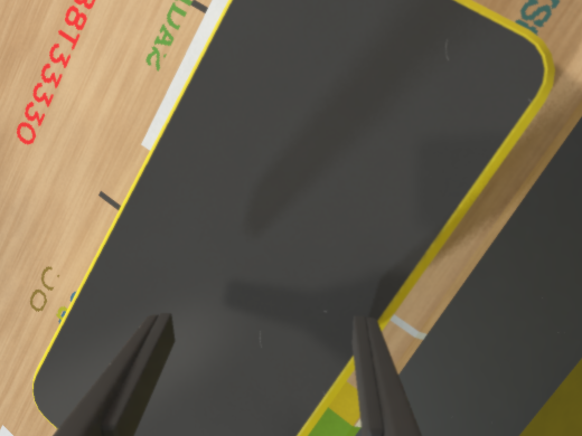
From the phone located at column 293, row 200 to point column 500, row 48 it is 51 mm.
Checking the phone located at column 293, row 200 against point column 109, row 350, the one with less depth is the phone located at column 293, row 200.
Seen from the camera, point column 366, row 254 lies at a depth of 96 mm.
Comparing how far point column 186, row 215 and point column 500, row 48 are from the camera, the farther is point column 186, row 215.
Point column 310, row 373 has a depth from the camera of 102 mm.
